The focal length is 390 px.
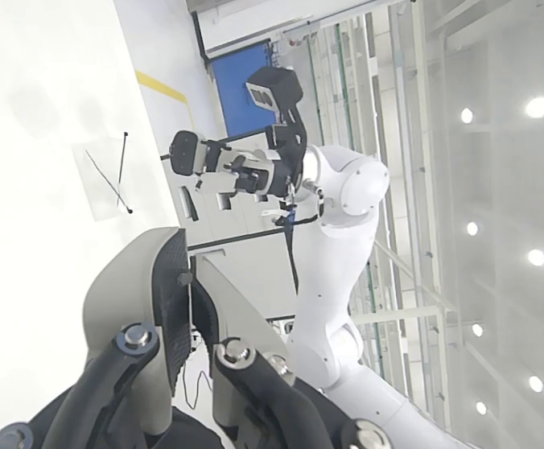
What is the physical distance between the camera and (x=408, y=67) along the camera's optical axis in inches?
196.78

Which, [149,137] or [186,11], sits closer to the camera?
[149,137]

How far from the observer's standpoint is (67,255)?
33.1 cm

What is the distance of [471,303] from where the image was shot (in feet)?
16.586

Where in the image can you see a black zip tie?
[122,173]

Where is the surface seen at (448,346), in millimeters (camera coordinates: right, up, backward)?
(2327, -1682, -5439)

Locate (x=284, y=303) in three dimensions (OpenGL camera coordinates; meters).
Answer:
(0.039, -0.280, -1.279)

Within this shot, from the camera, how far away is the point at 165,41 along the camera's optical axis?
290.4 centimetres

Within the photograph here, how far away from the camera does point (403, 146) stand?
5.192 m

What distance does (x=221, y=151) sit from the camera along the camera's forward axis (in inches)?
17.88

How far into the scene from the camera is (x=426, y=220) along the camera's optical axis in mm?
5367

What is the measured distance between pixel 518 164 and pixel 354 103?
6.497 feet

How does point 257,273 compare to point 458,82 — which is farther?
point 458,82

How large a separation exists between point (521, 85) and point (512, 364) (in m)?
2.956

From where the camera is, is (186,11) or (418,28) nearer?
(186,11)

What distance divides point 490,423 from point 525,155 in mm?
3435

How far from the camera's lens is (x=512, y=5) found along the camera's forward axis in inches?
150.98

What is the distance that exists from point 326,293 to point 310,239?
8.5 centimetres
